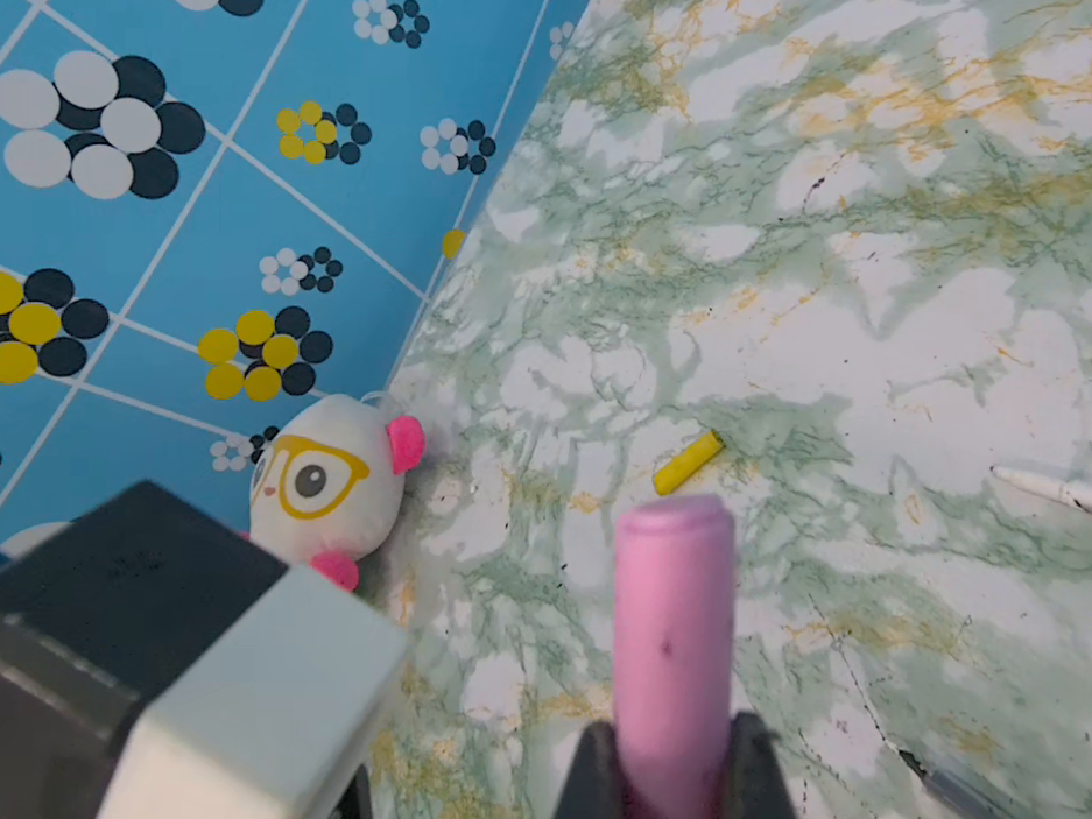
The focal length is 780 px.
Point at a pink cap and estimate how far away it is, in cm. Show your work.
Pixel: (673, 607)
Edges: (618, 754), (724, 757)
Apparent size = √((724 − 618)² + (757 − 754)²) = 106 px
Real size ≈ 1.1 cm
Distance = focal length × real size / apparent size = 780 × 1.1 / 106 = 8.1 cm
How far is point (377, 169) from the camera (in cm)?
65.1
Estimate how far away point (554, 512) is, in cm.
45.2
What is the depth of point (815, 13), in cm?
47.9
